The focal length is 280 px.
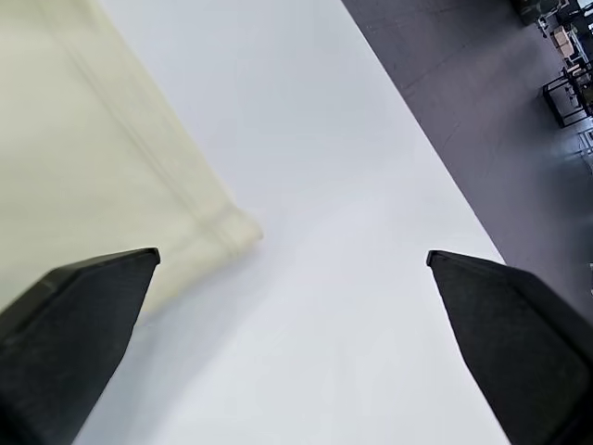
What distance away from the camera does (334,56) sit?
220mm

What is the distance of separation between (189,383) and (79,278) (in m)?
0.071

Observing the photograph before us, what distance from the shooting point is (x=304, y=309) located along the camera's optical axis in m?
0.151

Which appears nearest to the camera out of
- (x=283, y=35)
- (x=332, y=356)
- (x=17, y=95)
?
(x=17, y=95)

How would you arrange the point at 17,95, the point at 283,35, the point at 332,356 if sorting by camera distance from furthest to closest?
the point at 283,35 > the point at 332,356 > the point at 17,95

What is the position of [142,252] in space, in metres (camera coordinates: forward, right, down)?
(0.089, -0.048, 0.005)

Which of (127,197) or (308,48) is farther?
(308,48)

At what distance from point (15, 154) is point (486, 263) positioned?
157 millimetres

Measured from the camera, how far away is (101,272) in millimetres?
70

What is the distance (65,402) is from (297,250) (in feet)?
0.376

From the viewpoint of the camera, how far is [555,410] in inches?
1.97

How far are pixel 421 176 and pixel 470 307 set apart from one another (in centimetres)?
19.4

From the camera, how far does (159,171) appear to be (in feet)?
0.411

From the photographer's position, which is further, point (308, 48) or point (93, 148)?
point (308, 48)

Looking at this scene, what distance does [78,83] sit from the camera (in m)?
0.115

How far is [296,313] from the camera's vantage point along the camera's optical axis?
5.80 inches

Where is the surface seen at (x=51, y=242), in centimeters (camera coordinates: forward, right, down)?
(9.9, -8.6, 0.1)

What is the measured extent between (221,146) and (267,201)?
0.036 metres

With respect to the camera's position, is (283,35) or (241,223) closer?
(241,223)

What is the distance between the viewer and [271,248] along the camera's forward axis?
0.149 meters

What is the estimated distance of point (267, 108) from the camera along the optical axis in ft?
0.559

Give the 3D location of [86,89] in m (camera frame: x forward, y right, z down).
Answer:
(0.117, -0.087, -0.062)

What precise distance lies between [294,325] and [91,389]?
0.093 metres
